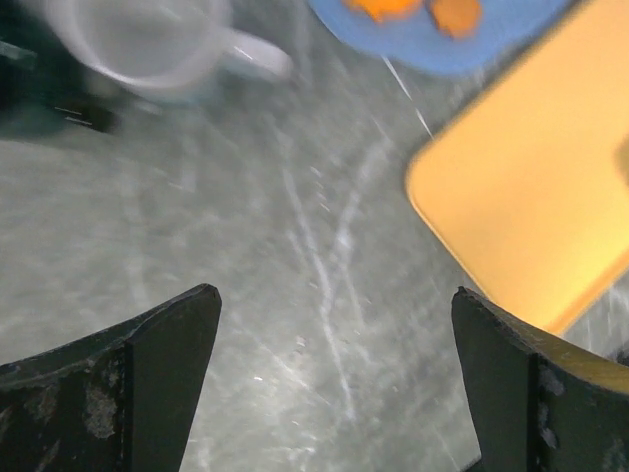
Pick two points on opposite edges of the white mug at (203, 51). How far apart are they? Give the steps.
Real size ≈ 11.7 cm
Endpoints: (70, 51), (282, 51)
Size in pixels = 282 - 70 = 212 px
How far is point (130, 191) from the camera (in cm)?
33.0
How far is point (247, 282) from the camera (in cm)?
35.8
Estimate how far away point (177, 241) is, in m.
0.34
